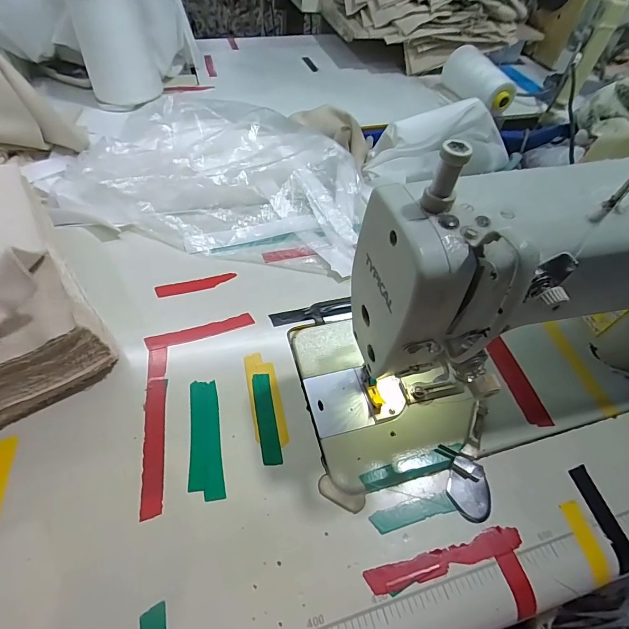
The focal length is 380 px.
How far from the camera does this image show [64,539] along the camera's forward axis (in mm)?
295

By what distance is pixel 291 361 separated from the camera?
401 mm

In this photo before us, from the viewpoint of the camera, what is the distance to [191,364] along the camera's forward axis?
0.390 metres

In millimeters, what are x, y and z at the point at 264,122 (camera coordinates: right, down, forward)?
(-77, -293, 579)

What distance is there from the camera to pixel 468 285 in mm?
212

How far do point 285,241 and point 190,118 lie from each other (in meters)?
0.237

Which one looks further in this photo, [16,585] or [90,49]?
[90,49]

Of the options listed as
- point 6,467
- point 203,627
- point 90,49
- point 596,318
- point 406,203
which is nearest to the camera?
point 406,203

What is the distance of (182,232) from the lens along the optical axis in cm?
47.9

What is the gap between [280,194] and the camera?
0.526 m

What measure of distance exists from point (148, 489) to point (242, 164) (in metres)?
0.429

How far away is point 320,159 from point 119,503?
0.476 meters

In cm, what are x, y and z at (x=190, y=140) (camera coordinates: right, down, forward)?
(-17.3, -24.2, 53.0)

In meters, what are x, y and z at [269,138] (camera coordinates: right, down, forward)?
(-0.067, -0.261, 0.563)

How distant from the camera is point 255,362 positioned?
15.60 inches

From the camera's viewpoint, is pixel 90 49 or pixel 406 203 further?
pixel 90 49

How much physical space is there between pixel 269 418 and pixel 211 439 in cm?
5.6

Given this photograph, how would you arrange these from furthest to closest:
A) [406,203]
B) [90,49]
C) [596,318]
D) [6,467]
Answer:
[90,49] → [596,318] → [6,467] → [406,203]

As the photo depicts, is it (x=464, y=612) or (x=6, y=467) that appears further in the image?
(x=6, y=467)

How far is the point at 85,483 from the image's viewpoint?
31.9 cm

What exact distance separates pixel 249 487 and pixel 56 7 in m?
0.843

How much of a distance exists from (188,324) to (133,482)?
0.168 metres

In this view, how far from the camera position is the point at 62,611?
26.9cm
